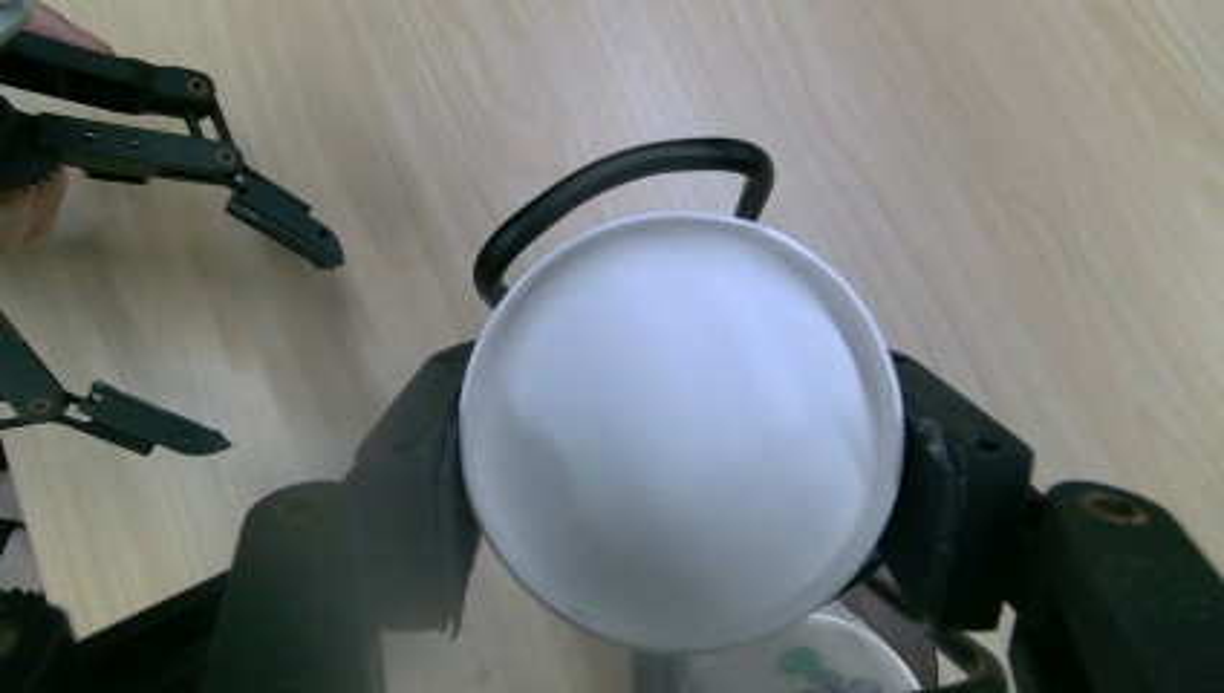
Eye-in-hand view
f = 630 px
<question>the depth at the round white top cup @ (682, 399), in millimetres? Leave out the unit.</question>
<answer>79</answer>
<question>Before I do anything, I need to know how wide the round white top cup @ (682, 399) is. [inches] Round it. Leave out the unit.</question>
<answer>2</answer>
